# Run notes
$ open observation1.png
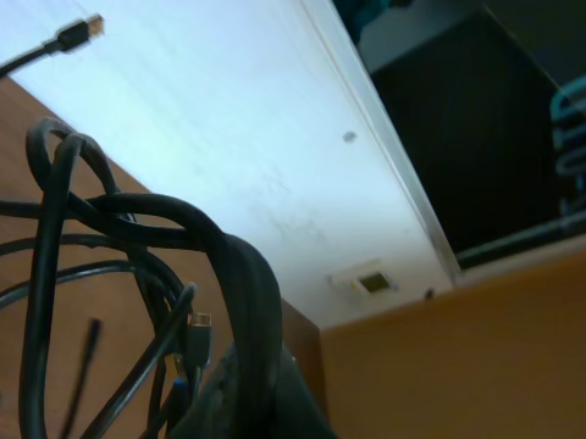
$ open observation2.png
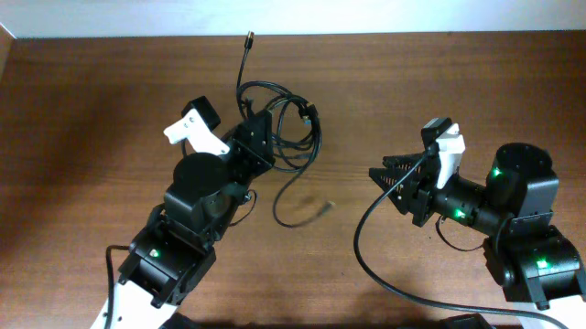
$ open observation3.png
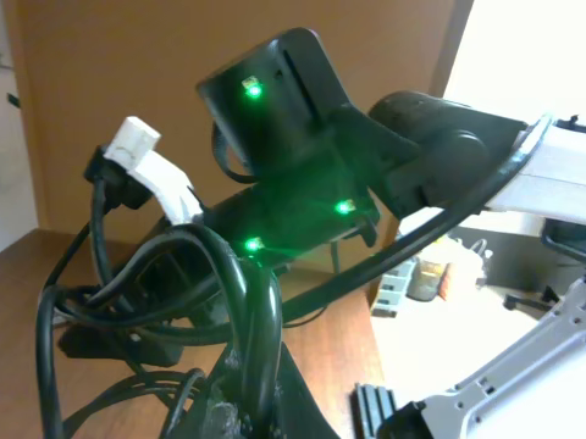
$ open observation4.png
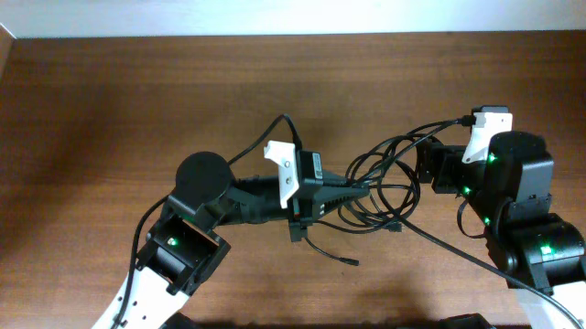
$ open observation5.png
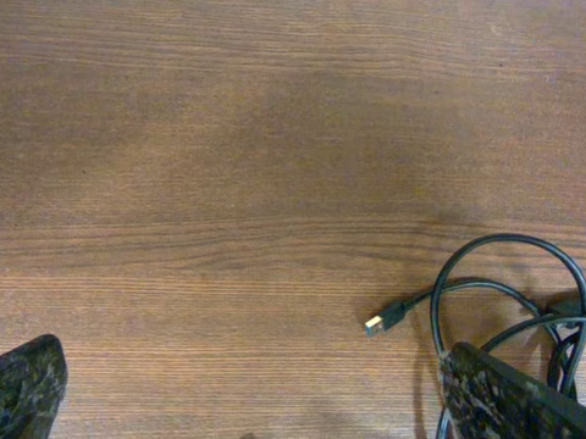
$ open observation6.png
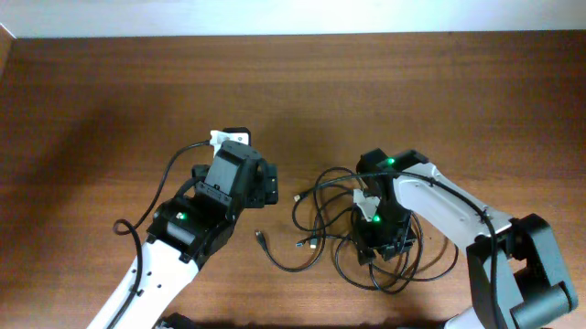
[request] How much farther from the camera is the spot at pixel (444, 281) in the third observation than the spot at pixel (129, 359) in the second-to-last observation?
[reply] 221.9 cm
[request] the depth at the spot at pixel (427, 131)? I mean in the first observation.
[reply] about 69.8 cm
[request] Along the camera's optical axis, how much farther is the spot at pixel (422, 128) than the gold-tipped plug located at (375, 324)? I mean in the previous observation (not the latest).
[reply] about 5.4 cm
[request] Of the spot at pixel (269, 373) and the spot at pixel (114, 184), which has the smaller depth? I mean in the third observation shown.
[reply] the spot at pixel (269, 373)
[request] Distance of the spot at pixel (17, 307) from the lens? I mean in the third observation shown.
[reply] about 67.7 cm
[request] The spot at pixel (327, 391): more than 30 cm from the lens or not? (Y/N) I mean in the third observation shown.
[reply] Y
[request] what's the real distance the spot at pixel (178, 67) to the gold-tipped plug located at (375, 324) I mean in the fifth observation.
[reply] about 26.2 cm
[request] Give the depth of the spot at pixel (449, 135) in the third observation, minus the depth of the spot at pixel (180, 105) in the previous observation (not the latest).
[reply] -11.3 cm
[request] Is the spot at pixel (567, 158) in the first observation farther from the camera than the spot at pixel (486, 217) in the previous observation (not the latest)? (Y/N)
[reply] Y
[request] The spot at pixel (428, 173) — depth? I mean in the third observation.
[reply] about 21.5 cm
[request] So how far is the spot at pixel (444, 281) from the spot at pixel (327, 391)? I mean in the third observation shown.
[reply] about 206.0 cm
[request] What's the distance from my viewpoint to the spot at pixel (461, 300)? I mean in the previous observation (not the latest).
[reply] about 31.3 cm
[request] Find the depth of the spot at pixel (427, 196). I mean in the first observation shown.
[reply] about 80.4 cm
